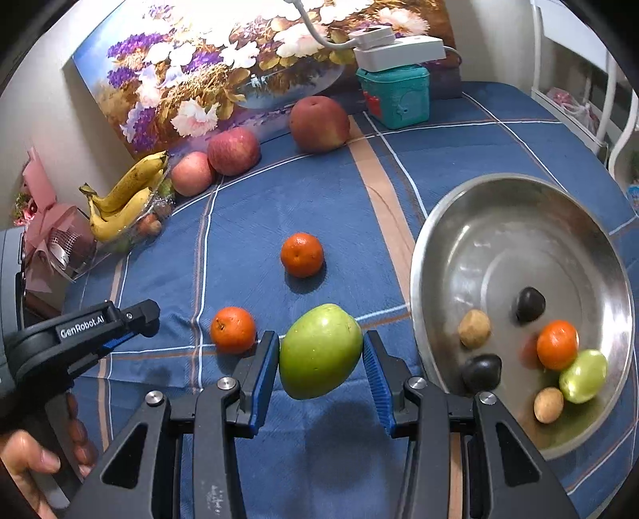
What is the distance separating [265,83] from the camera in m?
0.272

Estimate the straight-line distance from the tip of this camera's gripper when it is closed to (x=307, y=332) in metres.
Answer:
0.022

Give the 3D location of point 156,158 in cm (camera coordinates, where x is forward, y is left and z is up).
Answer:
(27.3, 23.9, 17.1)

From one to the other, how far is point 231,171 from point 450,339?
0.331 meters

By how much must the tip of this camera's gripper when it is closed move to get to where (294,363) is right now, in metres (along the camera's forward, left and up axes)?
(-0.021, 0.012, -0.005)

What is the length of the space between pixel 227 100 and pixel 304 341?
368 mm

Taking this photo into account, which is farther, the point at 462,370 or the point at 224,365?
the point at 224,365

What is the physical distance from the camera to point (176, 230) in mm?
310

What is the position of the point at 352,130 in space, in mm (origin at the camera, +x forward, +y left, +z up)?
(297, -47, 200)

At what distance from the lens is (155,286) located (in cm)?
27.3

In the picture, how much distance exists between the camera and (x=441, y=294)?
166 millimetres

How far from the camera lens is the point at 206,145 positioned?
33.6 centimetres

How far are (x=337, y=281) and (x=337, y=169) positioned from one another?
0.137 m

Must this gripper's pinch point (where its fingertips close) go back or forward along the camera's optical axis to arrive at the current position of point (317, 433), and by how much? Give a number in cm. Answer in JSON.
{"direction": "forward", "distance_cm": 2.3}

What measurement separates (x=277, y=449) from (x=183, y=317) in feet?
0.544

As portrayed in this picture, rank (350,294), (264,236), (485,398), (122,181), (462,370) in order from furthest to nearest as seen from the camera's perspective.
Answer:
1. (122,181)
2. (264,236)
3. (350,294)
4. (462,370)
5. (485,398)

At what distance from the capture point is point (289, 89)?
11.23 inches

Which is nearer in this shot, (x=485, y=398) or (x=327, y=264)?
(x=485, y=398)

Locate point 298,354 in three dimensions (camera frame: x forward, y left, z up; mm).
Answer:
(108, 9, -37)

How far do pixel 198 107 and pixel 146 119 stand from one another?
10.1 cm

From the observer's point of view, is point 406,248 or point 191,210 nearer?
point 406,248

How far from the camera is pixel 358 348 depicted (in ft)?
0.370

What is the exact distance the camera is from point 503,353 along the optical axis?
0.137 m

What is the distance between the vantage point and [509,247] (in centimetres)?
16.7

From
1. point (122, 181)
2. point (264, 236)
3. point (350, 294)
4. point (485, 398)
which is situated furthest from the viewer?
point (122, 181)

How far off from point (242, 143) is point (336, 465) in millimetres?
367

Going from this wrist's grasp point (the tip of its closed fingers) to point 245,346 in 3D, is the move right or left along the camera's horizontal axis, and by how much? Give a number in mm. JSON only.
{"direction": "left", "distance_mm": 60}
